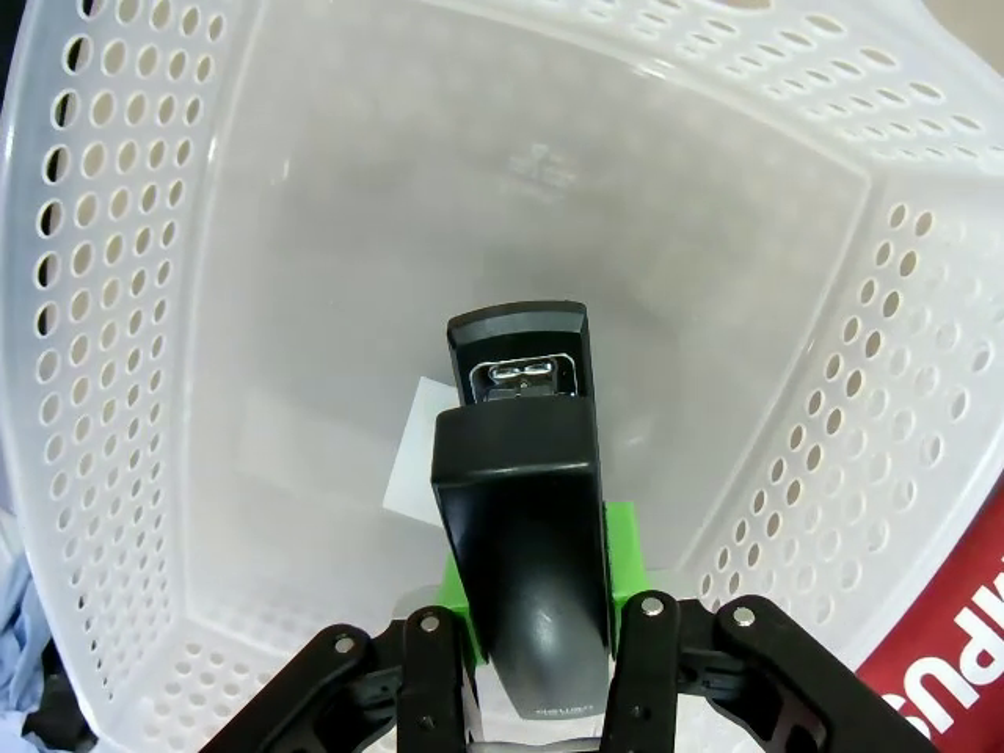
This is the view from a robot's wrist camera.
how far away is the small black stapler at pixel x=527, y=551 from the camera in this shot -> 9.8 cm.
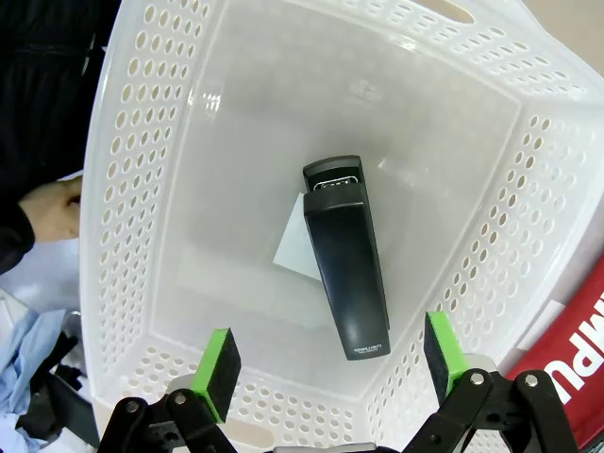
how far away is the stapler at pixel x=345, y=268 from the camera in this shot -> 16.1 cm.
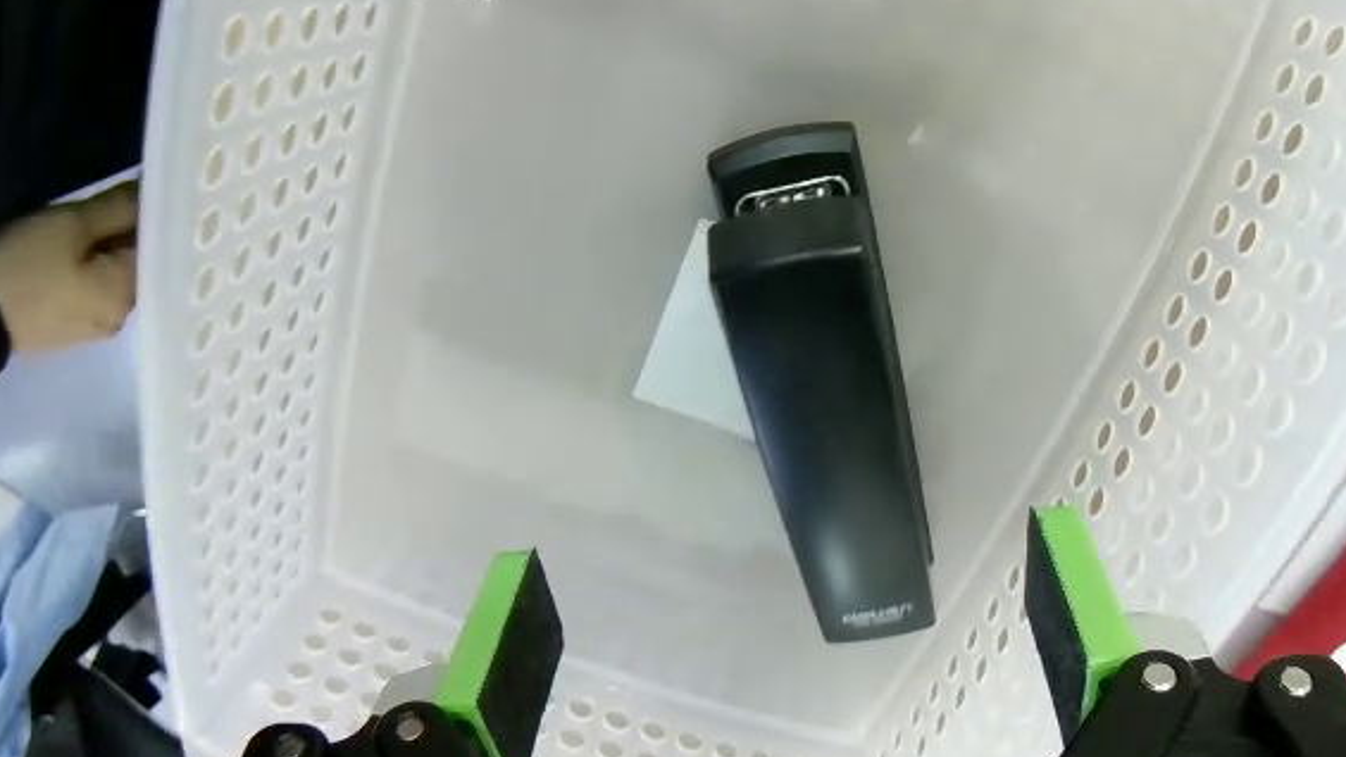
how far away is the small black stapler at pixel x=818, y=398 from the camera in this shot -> 15.6 cm.
